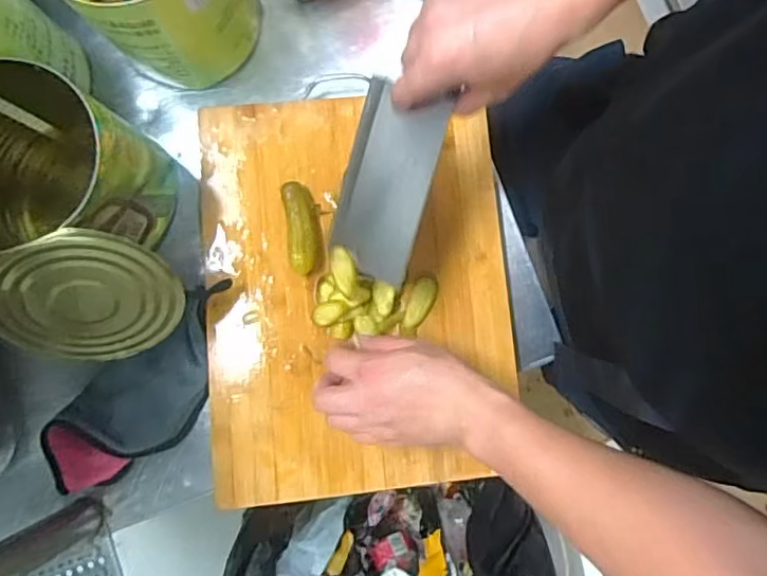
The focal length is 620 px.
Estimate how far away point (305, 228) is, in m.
0.604
